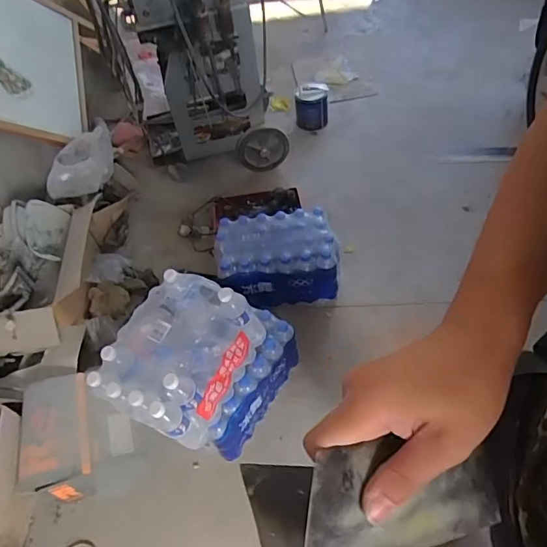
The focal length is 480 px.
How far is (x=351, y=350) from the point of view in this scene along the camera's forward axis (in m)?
1.517

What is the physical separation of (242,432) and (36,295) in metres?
0.773

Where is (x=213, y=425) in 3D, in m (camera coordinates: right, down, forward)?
(-0.146, 0.372, 1.172)

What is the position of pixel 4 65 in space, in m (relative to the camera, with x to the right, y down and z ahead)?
(-0.880, -0.681, 1.568)

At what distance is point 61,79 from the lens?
5.672 feet

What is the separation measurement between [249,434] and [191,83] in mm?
1170

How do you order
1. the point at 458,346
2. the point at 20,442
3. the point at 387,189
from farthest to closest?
the point at 387,189
the point at 20,442
the point at 458,346

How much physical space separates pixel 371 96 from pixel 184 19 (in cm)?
105.3

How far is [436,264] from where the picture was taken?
5.686 feet

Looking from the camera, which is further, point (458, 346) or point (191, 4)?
point (191, 4)

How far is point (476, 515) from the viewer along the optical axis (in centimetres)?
29.4

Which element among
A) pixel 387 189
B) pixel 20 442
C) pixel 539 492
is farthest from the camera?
pixel 387 189

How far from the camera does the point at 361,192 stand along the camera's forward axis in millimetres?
1902

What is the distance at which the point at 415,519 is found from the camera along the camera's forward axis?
11.27 inches

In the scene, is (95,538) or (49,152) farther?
(49,152)

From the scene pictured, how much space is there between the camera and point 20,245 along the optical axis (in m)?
1.485

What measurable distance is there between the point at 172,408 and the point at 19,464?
49.1 cm

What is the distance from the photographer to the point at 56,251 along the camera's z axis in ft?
5.103

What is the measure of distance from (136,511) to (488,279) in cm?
125.4

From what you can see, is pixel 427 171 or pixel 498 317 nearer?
pixel 498 317

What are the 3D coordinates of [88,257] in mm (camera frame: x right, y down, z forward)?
(-659, -57, 1704)

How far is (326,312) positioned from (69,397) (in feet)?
2.550

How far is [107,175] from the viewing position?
177.4 centimetres
